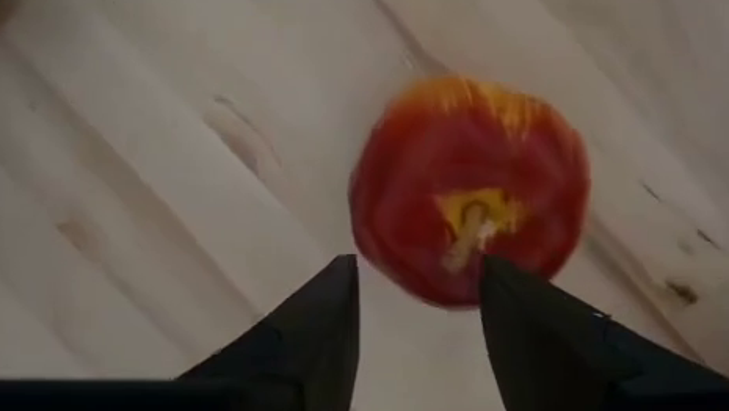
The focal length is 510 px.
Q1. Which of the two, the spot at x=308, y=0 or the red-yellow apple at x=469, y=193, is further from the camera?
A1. The spot at x=308, y=0

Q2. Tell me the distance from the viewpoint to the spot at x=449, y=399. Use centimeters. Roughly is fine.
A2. Approximately 25 centimeters

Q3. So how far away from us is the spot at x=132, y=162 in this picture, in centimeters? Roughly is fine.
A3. Approximately 24 centimeters

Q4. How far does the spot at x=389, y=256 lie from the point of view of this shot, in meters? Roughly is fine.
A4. Approximately 0.15 meters

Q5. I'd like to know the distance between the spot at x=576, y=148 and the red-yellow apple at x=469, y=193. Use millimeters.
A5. Approximately 36 millimeters

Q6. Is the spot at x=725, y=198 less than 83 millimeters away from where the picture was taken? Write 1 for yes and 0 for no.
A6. 0

